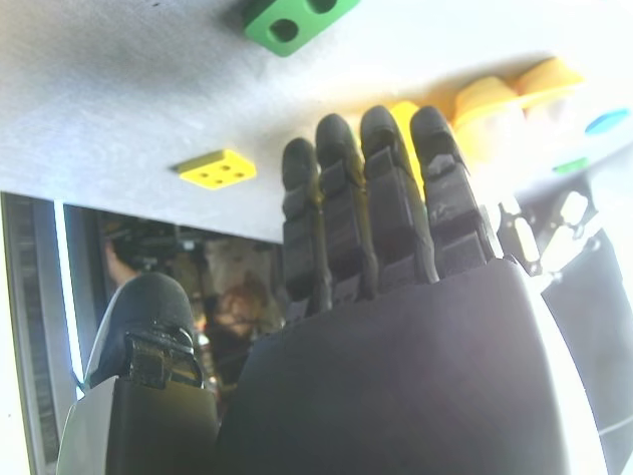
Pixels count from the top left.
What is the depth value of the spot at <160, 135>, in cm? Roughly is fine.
Approximately 20 centimetres
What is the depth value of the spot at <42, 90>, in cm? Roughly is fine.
Approximately 15 centimetres
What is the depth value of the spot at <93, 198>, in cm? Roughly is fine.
Approximately 25 centimetres
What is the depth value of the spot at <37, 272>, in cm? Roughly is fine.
Approximately 35 centimetres
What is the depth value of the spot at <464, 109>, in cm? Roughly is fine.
Approximately 21 centimetres
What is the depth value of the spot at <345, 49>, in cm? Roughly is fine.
Approximately 16 centimetres
